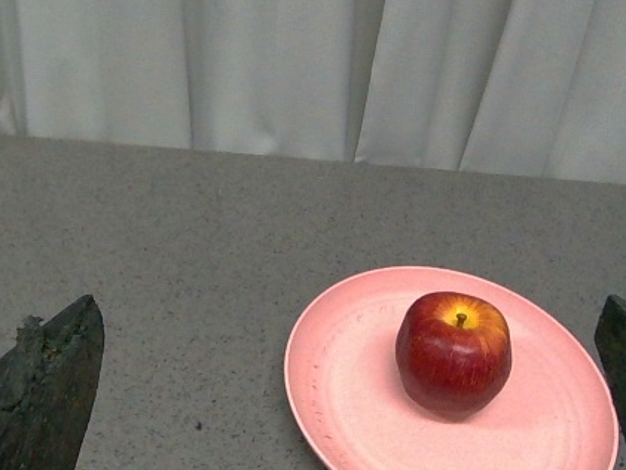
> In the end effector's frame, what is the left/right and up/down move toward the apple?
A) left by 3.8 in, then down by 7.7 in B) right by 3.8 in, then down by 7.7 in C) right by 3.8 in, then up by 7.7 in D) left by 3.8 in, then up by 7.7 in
B)
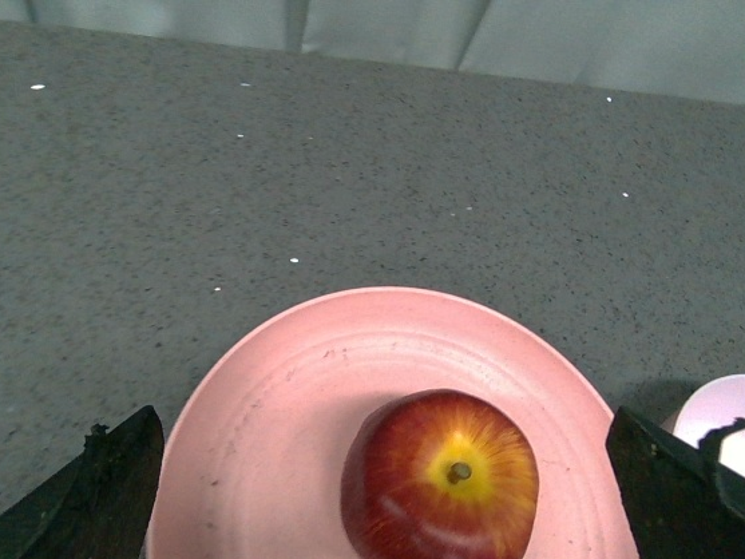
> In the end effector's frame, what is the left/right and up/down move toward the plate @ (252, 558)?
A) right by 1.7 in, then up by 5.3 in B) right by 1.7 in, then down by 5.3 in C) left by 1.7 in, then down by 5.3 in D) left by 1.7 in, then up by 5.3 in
C)
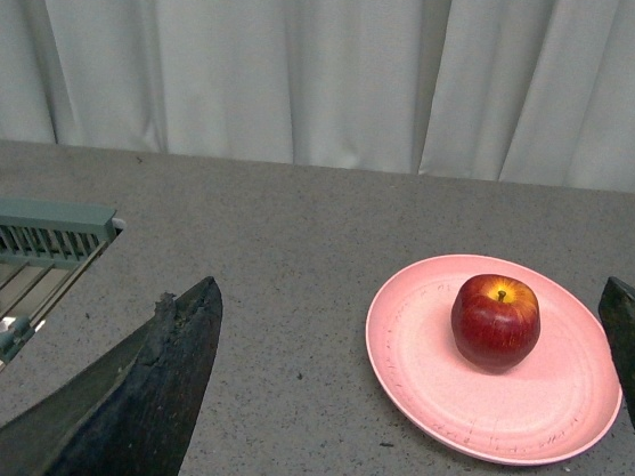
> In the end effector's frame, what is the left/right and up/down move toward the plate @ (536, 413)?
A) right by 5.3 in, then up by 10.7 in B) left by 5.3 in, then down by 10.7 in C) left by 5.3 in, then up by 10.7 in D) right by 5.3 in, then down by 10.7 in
D)
